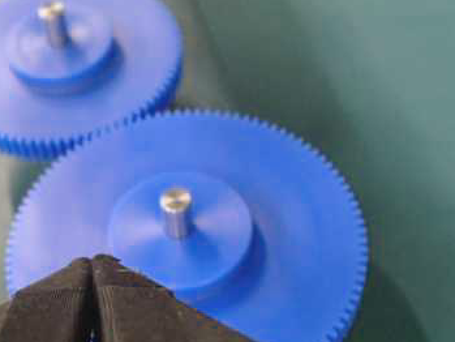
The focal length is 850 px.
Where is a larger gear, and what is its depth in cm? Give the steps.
Pixel: (283, 260)
Opposite edges: (35, 182), (367, 263)
Apparent span = √((367 - 35)² + (263 - 182)²) = 342 px
Real span ≈ 14.1 cm
Distance = focal length · real span / apparent span = 850 · 14.1 / 342 = 35.0 cm
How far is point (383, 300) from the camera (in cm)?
36.9
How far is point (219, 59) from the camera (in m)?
0.464
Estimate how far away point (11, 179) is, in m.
0.437
